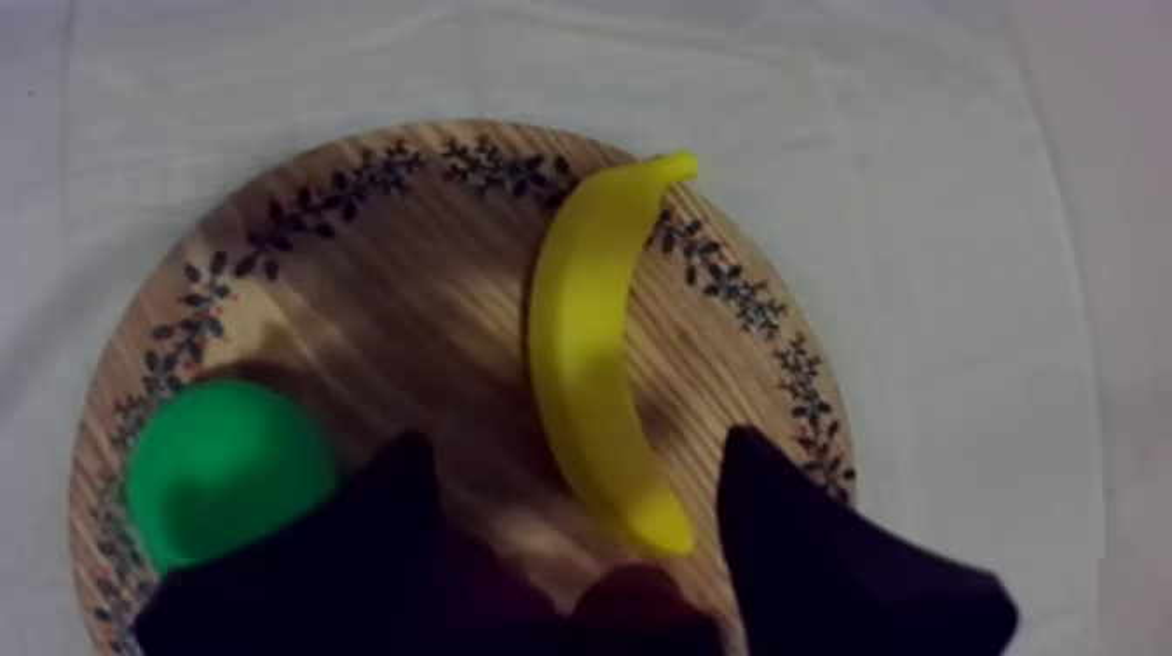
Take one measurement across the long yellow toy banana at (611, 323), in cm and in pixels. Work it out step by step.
Actual span ≈ 11.7 cm
Opposite edges: (610, 522), (613, 167)
Span in the image = √((613 - 610)² + (522 - 167)²) = 355 px
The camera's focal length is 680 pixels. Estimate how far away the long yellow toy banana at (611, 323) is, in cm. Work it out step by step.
Depth = focal length × actual span / span in the image = 680 × 11.7 / 355 = 22.4 cm
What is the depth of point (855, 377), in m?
0.28
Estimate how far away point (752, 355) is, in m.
0.26
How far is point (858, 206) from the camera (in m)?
0.29
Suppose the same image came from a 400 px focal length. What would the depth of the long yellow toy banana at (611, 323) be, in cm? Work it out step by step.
Depth = focal length × actual span / span in the image = 400 × 11.7 / 355 = 13.2 cm
